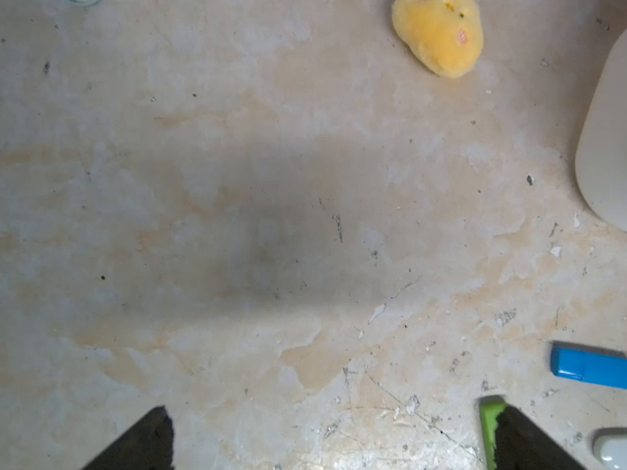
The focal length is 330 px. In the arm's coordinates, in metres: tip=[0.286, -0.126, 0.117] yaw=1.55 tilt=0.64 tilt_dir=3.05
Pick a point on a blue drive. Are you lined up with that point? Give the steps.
Blue drive: pixel (591, 367)
Going straight down, the gripper lands at: (338, 354)
Gap right in the image ~ 0.151 m
Gap up in the image ~ -0.009 m
Image right, in the arm's axes = (cos(yaw), sin(yaw)) = (cos(1.55), sin(1.55)) = (0.021, 1.000)
Image up, in the arm's axes = (-sin(yaw), cos(yaw)) = (-1.000, 0.021)
Move = gap right * image right + gap up * image up = 0.151 * (0.021, 1.000) + (-0.009) * (-1.000, 0.021) = (0.012, 0.151) m
Goal = tip + move = (0.286, -0.126) + (0.012, 0.151) = (0.298, 0.025) m
Length of the move = sqrt(0.012**2 + 0.151**2) = 0.151 m
Lined up (within 0.02 m)? 0.151 >= 0.02, so no
